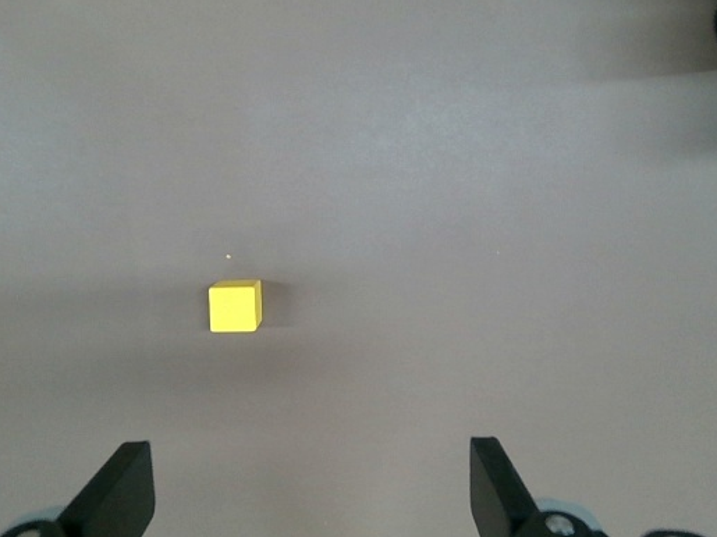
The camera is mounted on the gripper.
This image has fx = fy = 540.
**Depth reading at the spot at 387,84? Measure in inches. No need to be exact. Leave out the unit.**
23

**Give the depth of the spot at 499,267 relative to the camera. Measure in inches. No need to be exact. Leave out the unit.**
25

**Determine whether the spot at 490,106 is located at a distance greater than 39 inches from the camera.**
no

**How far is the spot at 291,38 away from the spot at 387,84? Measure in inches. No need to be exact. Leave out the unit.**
5

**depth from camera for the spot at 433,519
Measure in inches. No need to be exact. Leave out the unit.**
26

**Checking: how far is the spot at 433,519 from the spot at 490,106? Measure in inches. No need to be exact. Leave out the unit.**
19

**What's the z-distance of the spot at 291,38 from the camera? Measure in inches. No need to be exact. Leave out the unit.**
23

